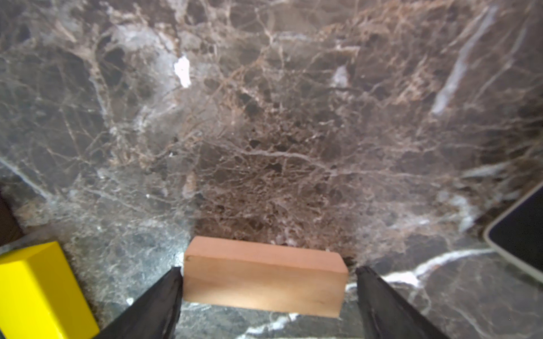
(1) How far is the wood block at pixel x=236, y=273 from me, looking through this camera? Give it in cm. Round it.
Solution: 8cm.
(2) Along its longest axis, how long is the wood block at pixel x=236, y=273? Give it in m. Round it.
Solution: It measures roughly 0.07m.
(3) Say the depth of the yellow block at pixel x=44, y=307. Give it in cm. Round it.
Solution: Its depth is about 9cm.
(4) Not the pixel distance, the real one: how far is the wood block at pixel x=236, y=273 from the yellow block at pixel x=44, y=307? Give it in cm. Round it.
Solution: Best guess: 9cm.
